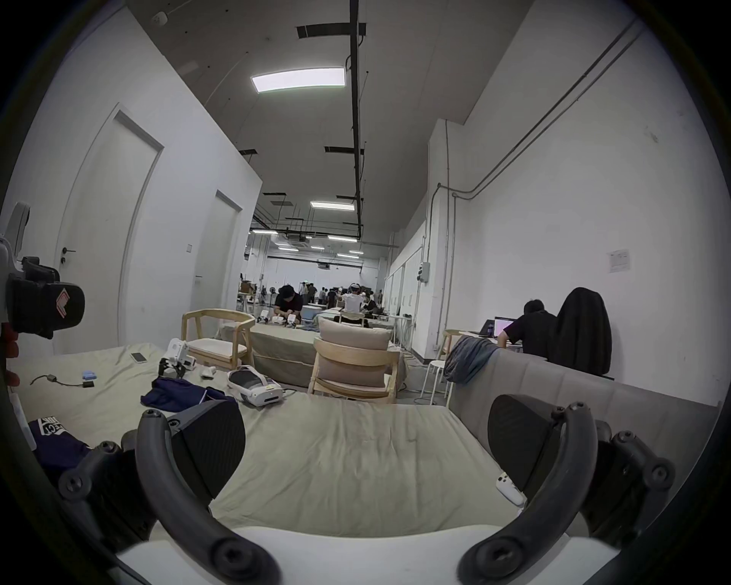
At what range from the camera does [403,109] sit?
3727 mm

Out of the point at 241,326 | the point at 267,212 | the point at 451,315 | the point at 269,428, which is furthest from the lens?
the point at 267,212

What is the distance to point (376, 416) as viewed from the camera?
2.807ft

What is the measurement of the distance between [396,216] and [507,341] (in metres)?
8.079

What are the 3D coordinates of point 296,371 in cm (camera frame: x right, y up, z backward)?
(-70.5, -79.3, -203.0)

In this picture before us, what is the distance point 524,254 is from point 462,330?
1.811 metres

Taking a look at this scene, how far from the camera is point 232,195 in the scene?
9.590ft

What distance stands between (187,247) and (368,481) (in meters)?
3.111

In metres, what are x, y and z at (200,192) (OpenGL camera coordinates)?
(-2.213, 1.350, -2.139)

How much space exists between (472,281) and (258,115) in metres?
6.400

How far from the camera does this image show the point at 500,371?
637 mm

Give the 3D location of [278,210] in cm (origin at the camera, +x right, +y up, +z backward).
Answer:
(-381.5, 362.9, -855.8)

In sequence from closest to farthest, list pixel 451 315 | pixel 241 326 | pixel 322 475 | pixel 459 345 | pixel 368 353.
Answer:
pixel 322 475 → pixel 459 345 → pixel 368 353 → pixel 241 326 → pixel 451 315

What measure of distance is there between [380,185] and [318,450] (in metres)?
8.004

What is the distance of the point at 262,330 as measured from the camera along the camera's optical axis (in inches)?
85.48

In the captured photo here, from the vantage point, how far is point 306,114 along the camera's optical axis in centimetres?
403.4

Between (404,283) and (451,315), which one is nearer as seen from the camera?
(451,315)

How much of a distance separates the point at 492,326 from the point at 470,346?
1592mm

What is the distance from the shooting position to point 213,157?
2149 mm

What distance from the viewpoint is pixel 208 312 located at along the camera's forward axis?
1.620 metres

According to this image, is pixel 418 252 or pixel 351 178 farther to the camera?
pixel 351 178

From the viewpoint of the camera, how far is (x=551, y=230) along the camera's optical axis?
1.661 metres

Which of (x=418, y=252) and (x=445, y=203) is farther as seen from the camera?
(x=418, y=252)
